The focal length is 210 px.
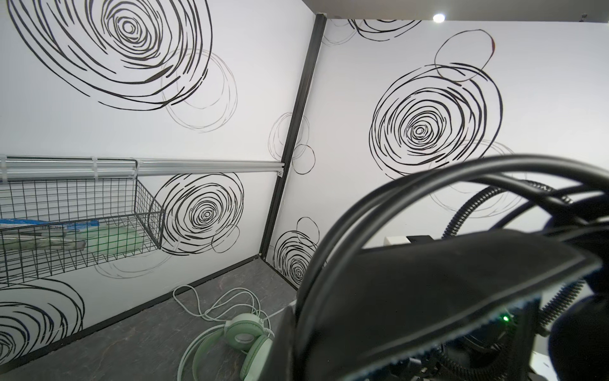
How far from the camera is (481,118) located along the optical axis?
533 millimetres

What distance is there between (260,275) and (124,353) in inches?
17.85

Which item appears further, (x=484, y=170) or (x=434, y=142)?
(x=434, y=142)

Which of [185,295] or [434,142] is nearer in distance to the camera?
[434,142]

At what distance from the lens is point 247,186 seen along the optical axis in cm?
82.2

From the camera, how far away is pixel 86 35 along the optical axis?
0.38 metres

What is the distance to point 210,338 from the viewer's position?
1.856ft

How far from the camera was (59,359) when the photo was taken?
477 millimetres

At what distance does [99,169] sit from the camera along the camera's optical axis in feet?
1.44

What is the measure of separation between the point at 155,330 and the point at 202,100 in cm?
60.3

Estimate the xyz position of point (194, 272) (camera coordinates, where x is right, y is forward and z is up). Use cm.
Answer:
(-39.0, 76.8, -26.5)

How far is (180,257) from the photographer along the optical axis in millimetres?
716

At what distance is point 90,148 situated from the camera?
0.44 m

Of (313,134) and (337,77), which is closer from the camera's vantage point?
(337,77)

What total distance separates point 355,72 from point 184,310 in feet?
2.98

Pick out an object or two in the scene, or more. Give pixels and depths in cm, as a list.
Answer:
- mint green headphones (243,332): 57.4 cm

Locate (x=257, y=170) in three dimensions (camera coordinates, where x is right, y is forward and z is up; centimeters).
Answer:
(-17.0, 81.0, 8.4)

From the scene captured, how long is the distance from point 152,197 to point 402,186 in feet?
2.16
